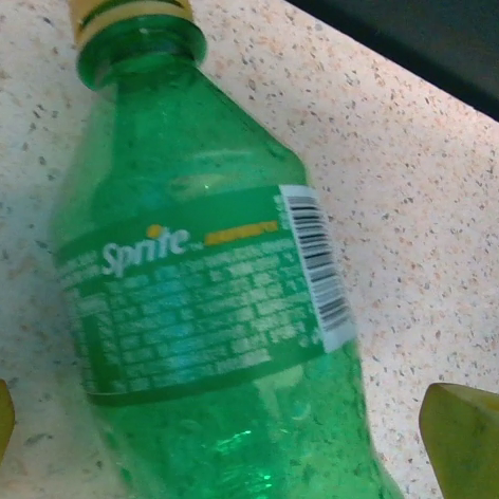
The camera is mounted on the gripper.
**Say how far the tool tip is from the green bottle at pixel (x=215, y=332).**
3.2 cm.

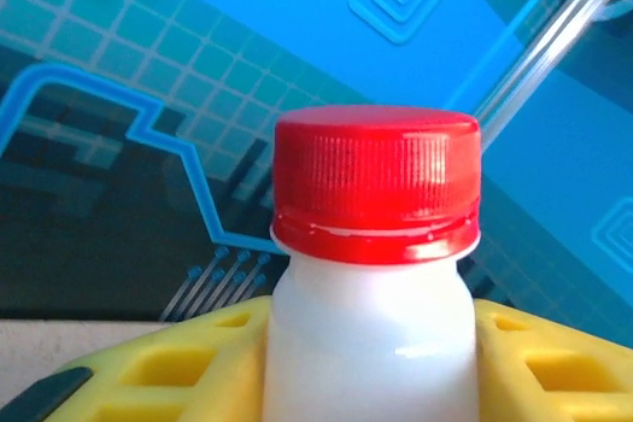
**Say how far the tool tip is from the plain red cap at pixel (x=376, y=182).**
4.1 cm.

